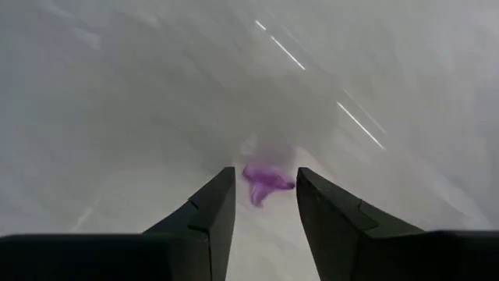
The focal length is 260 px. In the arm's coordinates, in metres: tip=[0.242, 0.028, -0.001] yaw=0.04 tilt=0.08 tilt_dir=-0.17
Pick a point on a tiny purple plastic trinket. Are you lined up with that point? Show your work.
Tiny purple plastic trinket: at (267, 179)
Spot straight below the gripper: (270, 174)
Error right in the picture ≈ -0.001 m
Error up in the picture ≈ -0.002 m
Picture right, in the arm's axes = (cos(yaw), sin(yaw)) = (cos(0.04), sin(0.04)) = (0.999, 0.040)
Picture up, in the arm's axes = (-sin(yaw), cos(yaw)) = (-0.040, 0.999)
Move = error right * picture right + error up * picture up = -0.001 * (0.999, 0.040) + (-0.002) * (-0.040, 0.999) = (-0.001, -0.002) m
Goal = tip + move = (0.242, 0.028) + (-0.001, -0.002) = (0.241, 0.026) m
Length of the move = sqrt((-0.001)^2 + (-0.002)^2) = 0.002 m
Lined up (within 0.02 m)? 0.002 < 0.02, so yes
